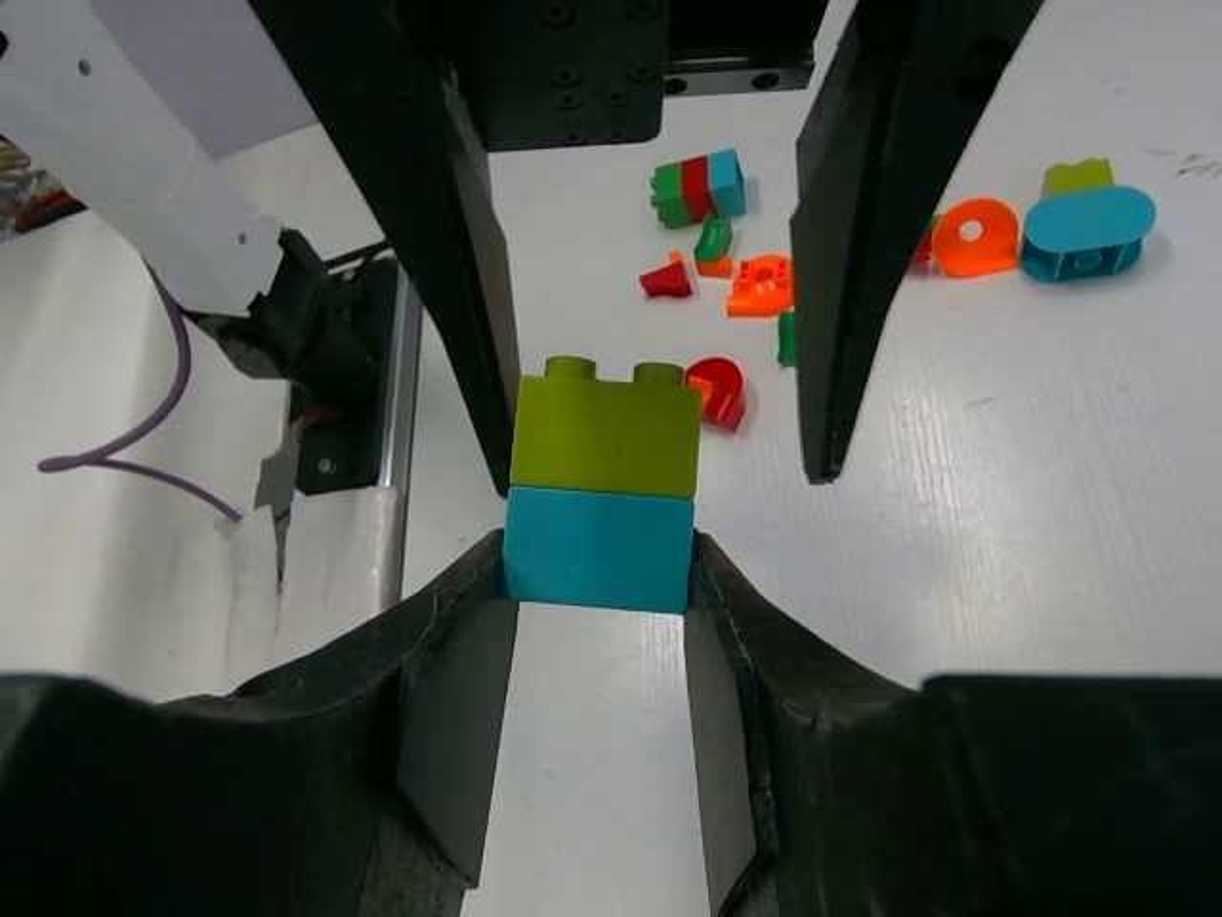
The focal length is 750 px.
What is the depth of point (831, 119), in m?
0.13
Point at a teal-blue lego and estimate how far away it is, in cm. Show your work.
Position in the image: (579, 545)
Edges: (504, 542), (690, 556)
Apparent size = √((690 - 504)² + (556 - 542)²) = 187 px
Real size ≈ 3.1 cm
Distance = focal length × real size / apparent size = 750 × 3.1 / 187 = 12.4 cm
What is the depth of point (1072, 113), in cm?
46.6
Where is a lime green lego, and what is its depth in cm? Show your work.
Position in the image: (592, 434)
Edges: (517, 419), (697, 432)
Apparent size = √((697 - 517)² + (432 - 419)²) = 180 px
Real size ≈ 3.0 cm
Distance = focal length × real size / apparent size = 750 × 3.0 / 180 = 12.5 cm
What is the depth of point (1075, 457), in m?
0.39
